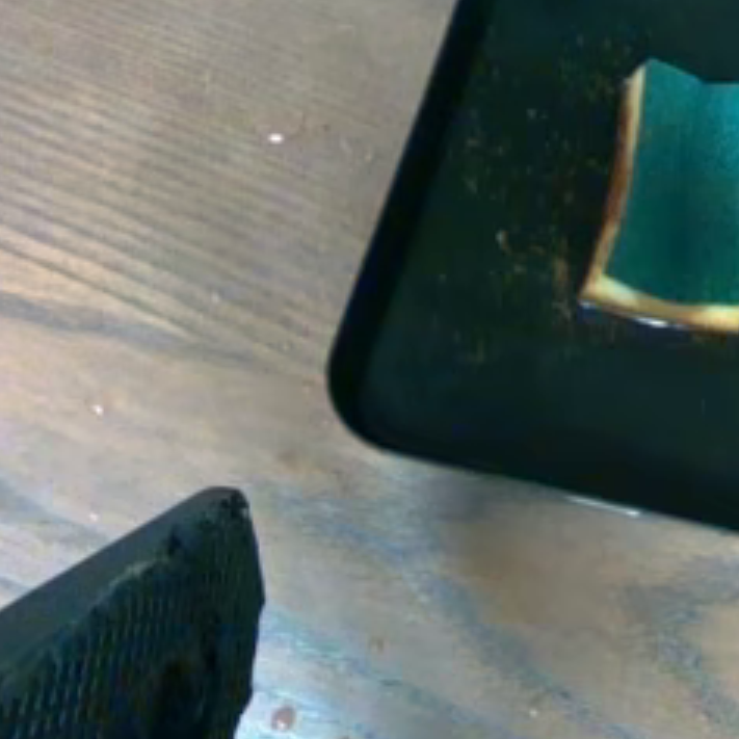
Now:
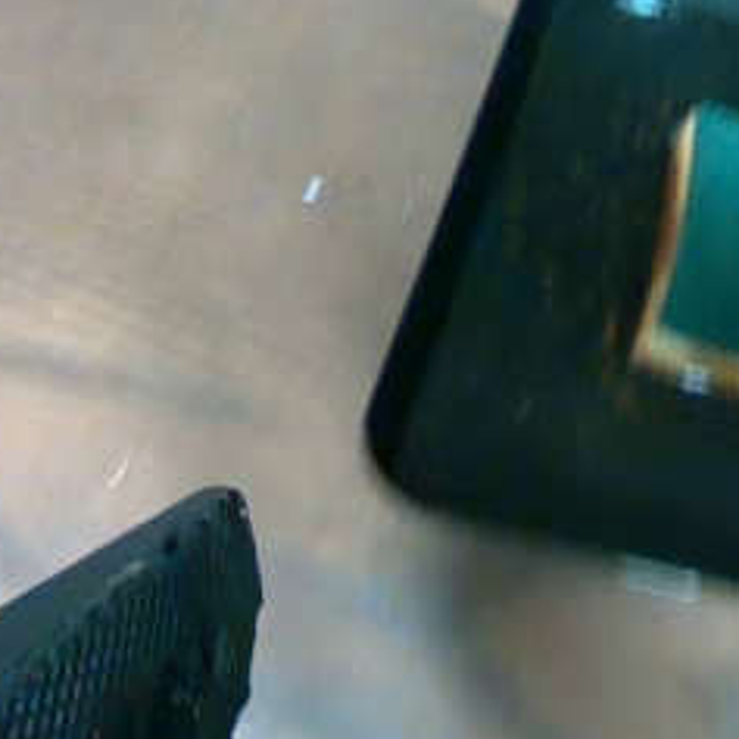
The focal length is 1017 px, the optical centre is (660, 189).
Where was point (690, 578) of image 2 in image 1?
[634, 509]
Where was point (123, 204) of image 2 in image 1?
[91, 152]
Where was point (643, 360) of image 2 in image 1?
[592, 306]
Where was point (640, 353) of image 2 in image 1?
[589, 300]
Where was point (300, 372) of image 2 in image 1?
[268, 314]
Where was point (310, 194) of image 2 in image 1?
[273, 142]
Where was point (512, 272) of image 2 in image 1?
[469, 217]
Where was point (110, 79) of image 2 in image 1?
[73, 28]
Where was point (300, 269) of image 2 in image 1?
[265, 215]
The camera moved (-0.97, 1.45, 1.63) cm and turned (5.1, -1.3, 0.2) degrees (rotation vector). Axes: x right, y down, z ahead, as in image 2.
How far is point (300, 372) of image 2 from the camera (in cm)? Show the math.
In image 1: (268, 314)
Lens distortion: small
With the camera's turn undone = (268, 314) rotated by (-5.1, 1.3, -0.2) degrees = (289, 407)
Disparity in y = 407 − 372 = 35 px
Pixels from centre = 407 − 189 = 218 px
Depth = (focal length × move down − pixels from centre × move ahead) ÷ disparity = (1017 × 1.45 − 218 × 1.63) ÷ 35 = (1474.65 − 355.34) ÷ 35 = 1119.31 ÷ 35 = 32.0 cm
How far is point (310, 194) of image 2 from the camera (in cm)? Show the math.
In image 1: (273, 142)
Lens distortion: small
With the camera's turn undone = (273, 142) rotated by (-5.1, 1.3, -0.2) degrees = (299, 234)
Disparity in y = 234 − 194 = 40 px
Pixels from centre = 234 − 189 = 45 px
Depth = (focal length × move down − pixels from centre × move ahead) ÷ disparity = (1017 × 1.45 − 45 × 1.63) ÷ 40 = (1474.65 − 73.35) ÷ 40 = 1401.3 ÷ 40 = 35.0 cm
